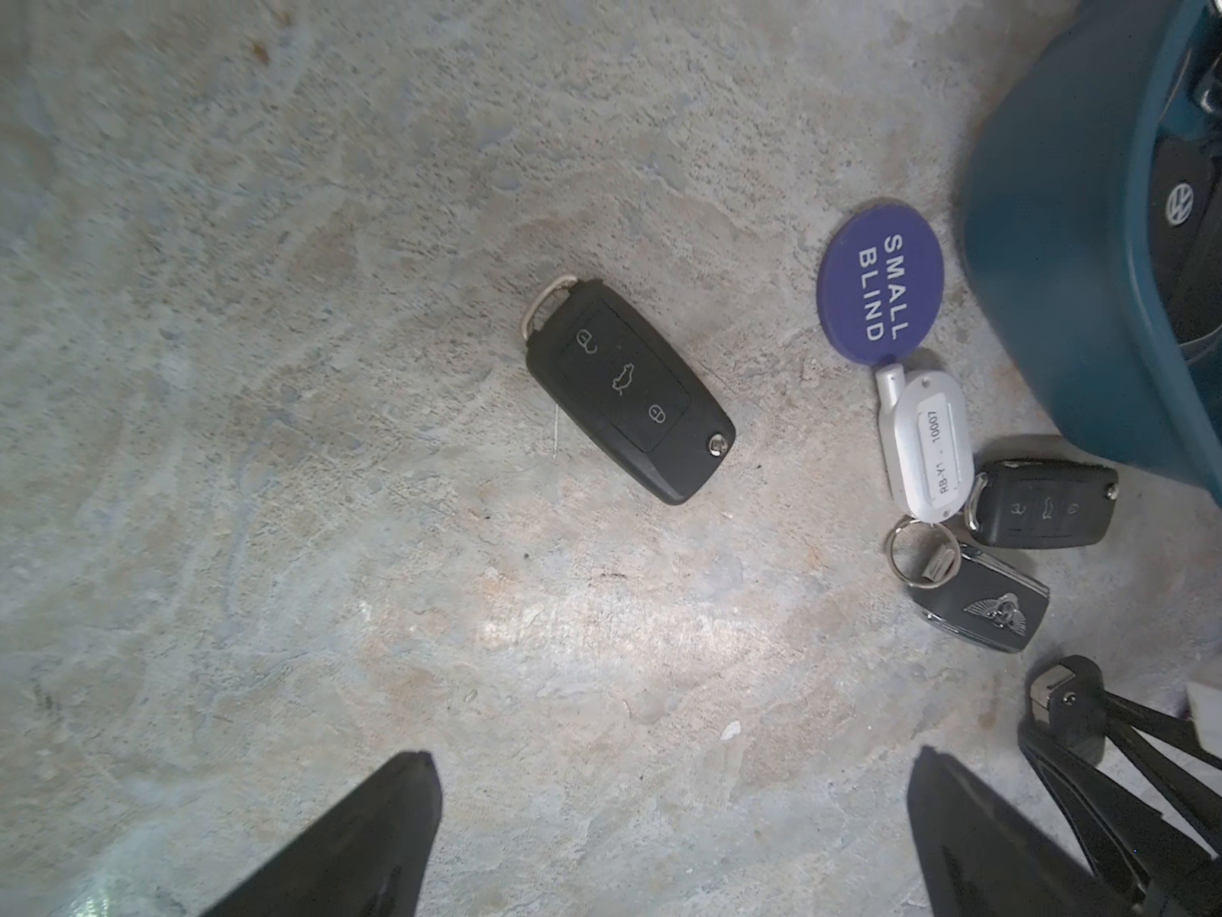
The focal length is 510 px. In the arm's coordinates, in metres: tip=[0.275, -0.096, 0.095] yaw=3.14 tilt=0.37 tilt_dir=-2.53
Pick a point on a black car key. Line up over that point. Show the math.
Black car key: at (600, 358)
Going straight down, the gripper lands at: (602, 576)
Offset right in the image: about -0.001 m
Offset up in the image: about 0.067 m
Image right, in the arm's axes = (cos(yaw), sin(yaw)) = (cos(3.14), sin(3.14)) = (-1.000, 0.002)
Image up, in the arm's axes = (-sin(yaw), cos(yaw)) = (-0.002, -1.000)
Move = offset right * image right + offset up * image up = -0.001 * (-1.000, 0.002) + 0.067 * (-0.002, -1.000) = (0.001, -0.067) m
Goal = tip + move = (0.275, -0.096) + (0.001, -0.067) = (0.276, -0.163) m
Distance to move = sqrt(0.001^2 + (-0.067)^2) = 0.067 m
Lined up before the move (within 0.02 m)? 0.067 >= 0.02, so no
